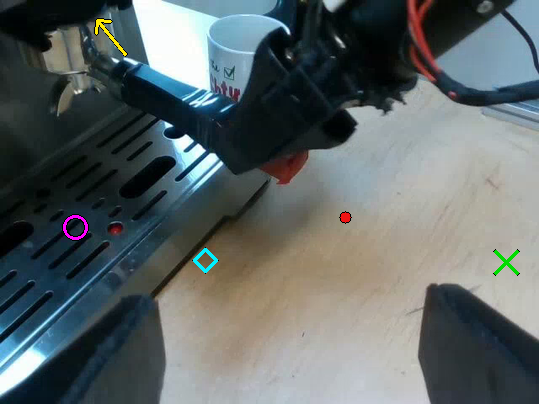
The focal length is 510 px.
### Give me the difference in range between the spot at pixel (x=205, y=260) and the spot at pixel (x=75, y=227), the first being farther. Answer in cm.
5.7 cm

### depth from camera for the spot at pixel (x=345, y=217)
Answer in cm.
45.6 cm

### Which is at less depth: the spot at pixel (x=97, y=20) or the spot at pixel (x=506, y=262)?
The spot at pixel (x=97, y=20)

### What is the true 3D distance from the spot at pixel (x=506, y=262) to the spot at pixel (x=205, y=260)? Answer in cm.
24.8 cm

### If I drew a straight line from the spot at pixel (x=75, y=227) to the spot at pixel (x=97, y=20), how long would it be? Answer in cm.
13.8 cm

